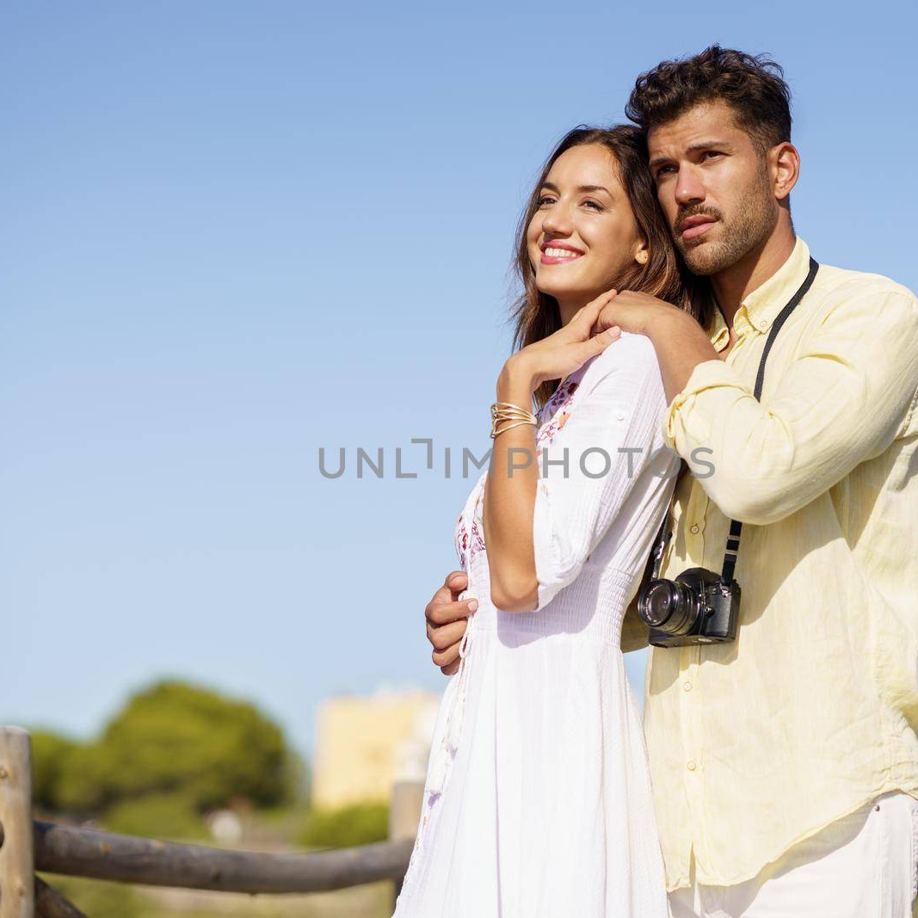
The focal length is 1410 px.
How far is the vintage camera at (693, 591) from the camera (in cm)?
261.9
